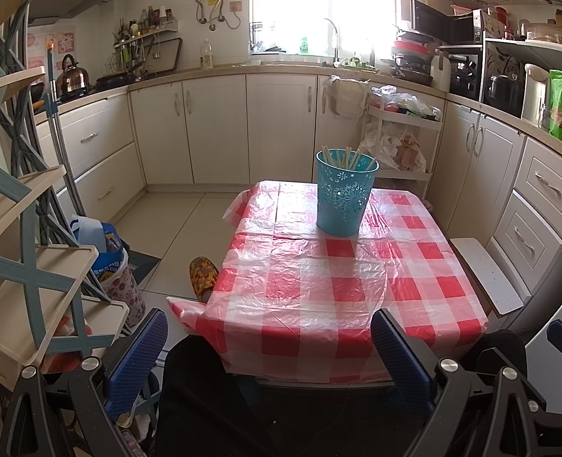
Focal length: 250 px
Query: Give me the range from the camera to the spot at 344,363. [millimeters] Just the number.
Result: 345
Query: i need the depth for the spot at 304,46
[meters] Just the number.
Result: 1.468
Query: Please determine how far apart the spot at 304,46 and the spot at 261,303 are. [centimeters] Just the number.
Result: 180.7
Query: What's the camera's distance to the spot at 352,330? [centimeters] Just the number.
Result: 34.2
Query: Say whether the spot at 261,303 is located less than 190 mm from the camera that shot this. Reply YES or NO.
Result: NO.
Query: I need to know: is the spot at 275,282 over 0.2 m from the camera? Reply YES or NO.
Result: YES.
